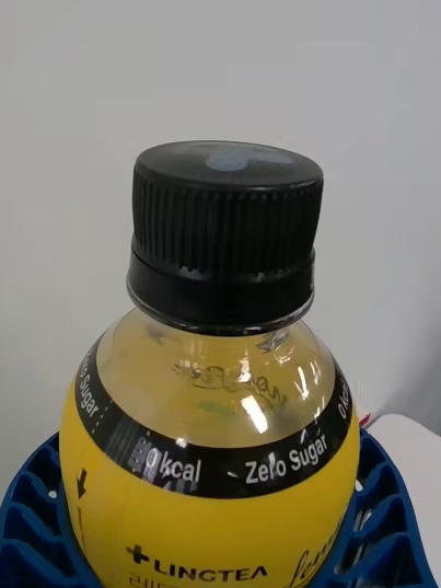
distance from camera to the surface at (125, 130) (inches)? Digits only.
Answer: 7.9
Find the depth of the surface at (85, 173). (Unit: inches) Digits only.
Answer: 7.8
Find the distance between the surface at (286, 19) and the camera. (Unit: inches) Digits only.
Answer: 9.5
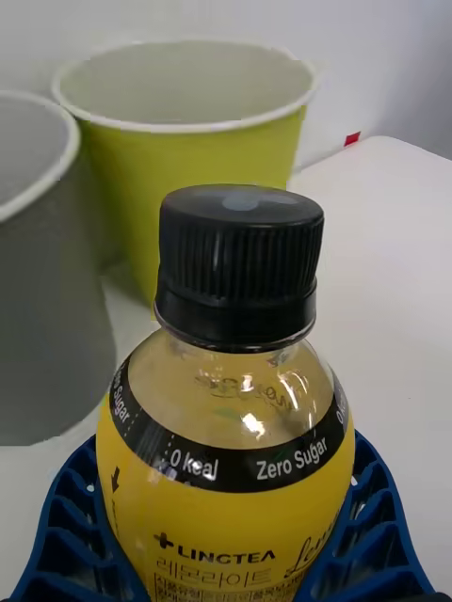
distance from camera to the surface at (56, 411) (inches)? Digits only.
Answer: 12.0
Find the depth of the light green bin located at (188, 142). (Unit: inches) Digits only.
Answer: 9.2
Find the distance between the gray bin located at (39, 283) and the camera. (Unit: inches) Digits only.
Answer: 8.5
